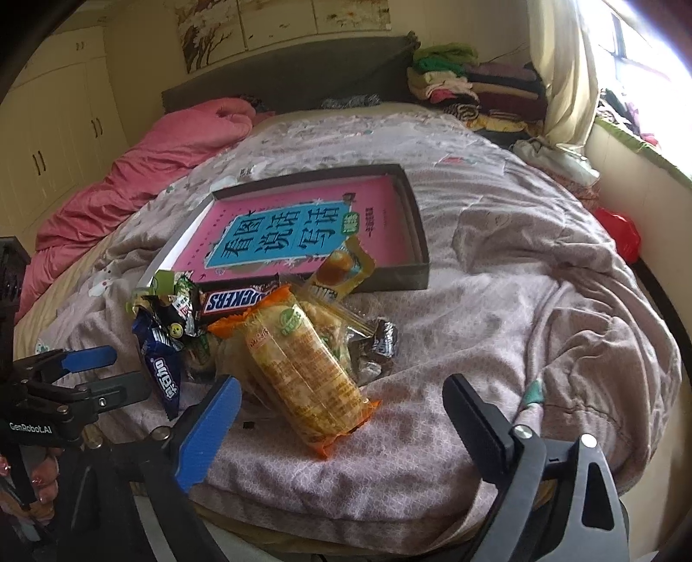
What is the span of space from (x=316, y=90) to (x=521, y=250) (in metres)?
2.031

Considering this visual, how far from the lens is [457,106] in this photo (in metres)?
1.133

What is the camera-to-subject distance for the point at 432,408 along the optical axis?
14.6 centimetres

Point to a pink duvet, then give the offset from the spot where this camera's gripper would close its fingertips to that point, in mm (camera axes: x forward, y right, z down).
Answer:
(143,173), offset (434, -606, -428)

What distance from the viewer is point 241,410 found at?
153 mm

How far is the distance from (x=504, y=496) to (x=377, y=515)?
0.360 feet

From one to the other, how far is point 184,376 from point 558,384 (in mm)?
290

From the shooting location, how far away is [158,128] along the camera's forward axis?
56.2cm

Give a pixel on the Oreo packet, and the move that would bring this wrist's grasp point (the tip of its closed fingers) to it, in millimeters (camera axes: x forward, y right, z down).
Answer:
(162, 367), offset (26, -131, 10)

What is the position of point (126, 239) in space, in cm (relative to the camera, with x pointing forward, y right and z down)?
(33.5, -37.1, -10.8)

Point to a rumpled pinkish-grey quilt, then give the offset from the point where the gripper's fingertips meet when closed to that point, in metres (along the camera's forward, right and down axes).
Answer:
(519, 303), offset (0.056, 0.146, -0.036)

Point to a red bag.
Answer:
[618,233]

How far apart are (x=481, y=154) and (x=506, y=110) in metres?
1.322

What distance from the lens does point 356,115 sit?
85.1cm

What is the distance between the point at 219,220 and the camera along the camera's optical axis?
0.356m

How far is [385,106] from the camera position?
1.337m

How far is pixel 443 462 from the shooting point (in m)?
0.123

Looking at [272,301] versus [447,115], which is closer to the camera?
[272,301]

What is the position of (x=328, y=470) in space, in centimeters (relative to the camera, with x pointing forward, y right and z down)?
(13.2, -0.8, 9.7)

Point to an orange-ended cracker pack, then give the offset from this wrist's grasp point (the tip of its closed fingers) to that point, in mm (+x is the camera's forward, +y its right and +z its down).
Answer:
(302, 372), offset (7, -22, 0)

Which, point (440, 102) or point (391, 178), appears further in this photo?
point (440, 102)

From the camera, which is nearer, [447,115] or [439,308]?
[439,308]
